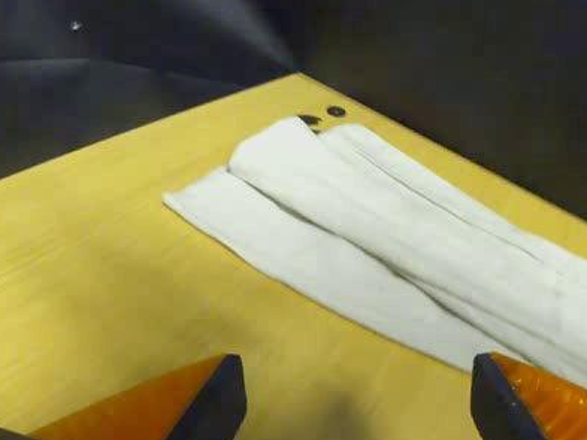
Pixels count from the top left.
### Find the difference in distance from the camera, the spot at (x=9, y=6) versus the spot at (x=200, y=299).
17.5 cm

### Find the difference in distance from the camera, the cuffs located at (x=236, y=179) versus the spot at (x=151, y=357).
13.4 cm

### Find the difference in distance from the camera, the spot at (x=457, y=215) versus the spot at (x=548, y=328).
9.2 cm

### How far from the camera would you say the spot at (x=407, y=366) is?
28.9 cm

